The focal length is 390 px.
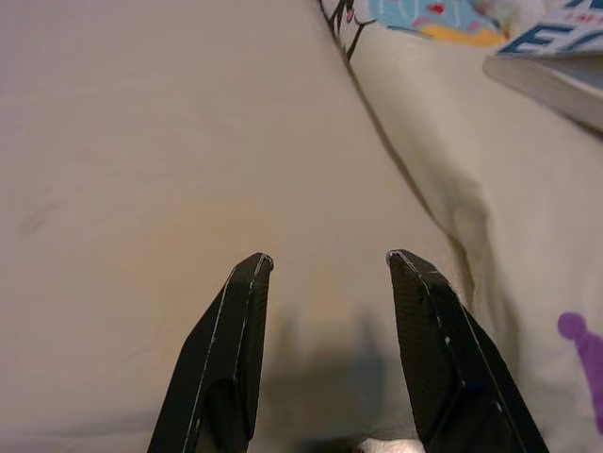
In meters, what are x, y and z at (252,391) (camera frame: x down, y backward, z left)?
(0.035, -0.082, 0.011)

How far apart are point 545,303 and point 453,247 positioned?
0.205 feet

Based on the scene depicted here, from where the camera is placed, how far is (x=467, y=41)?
10.93 inches

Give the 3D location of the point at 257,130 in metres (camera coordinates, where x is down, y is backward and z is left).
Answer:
(-0.076, -0.305, 0.037)

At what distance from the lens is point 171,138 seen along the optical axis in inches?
12.23

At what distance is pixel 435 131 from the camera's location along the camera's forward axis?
0.762 ft

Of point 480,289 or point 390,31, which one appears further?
point 390,31

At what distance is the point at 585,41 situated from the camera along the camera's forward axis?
0.226 metres

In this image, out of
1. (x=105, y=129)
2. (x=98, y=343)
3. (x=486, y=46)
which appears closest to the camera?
(x=98, y=343)

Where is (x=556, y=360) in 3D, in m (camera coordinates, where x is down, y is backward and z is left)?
(0.061, -0.176, -0.114)

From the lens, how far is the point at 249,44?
37.1 cm

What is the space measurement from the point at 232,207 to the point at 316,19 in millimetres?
230

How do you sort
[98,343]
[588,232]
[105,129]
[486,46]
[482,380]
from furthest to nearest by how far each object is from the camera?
[105,129] > [486,46] > [98,343] > [588,232] > [482,380]

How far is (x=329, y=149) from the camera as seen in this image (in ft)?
0.939

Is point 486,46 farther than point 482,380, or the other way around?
point 486,46

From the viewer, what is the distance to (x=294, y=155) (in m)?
0.287

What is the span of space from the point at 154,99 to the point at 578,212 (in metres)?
0.325

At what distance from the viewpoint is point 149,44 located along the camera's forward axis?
0.395 m

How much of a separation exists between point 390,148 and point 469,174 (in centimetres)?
8.1

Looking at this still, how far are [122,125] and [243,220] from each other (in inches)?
6.04

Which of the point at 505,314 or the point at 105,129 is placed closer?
the point at 505,314

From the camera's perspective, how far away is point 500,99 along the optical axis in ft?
0.797

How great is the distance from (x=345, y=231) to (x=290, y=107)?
0.413ft
